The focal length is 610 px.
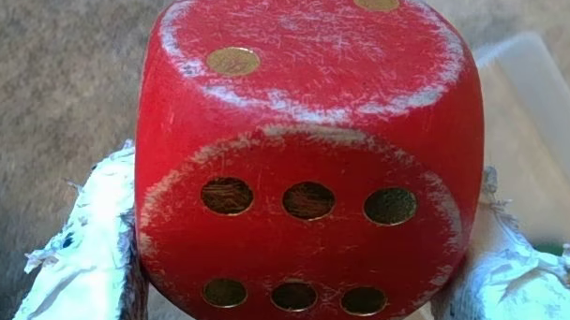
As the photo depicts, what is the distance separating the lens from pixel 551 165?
0.53 m

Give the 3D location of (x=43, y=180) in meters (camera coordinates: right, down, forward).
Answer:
(-0.208, 0.017, 0.510)

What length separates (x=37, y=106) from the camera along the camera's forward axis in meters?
0.50

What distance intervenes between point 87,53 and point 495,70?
1.084 feet

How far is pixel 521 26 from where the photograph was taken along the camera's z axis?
0.51 metres

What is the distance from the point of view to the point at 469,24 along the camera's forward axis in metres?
0.51

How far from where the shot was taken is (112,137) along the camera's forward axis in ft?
1.66

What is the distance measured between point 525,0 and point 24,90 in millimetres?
411

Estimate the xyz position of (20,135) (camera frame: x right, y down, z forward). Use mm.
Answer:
(-224, -21, 502)

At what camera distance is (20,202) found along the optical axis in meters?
0.51

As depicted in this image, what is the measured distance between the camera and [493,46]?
472mm

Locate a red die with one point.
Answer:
[308, 144]

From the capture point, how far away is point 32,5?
19.05 inches
